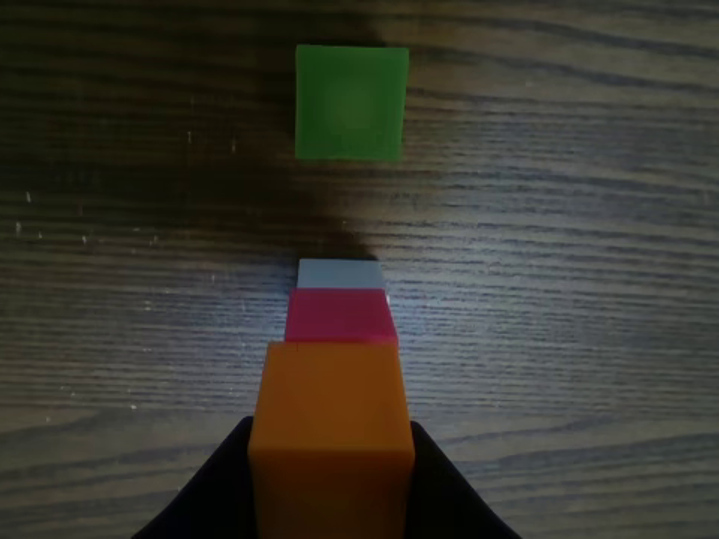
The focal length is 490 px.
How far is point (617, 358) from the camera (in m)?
0.175
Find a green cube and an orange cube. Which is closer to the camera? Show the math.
Green cube: at (351, 102), depth ≈ 11.6 cm
Orange cube: at (330, 410), depth ≈ 8.0 cm
Comparison: 8.0 < 11.6
Closer to the camera: orange cube
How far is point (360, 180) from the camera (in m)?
0.150
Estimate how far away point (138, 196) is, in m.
0.150
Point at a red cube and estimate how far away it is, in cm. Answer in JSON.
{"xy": [342, 316], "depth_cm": 11.7}
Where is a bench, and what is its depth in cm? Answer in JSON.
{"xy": [634, 225], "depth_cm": 15.7}
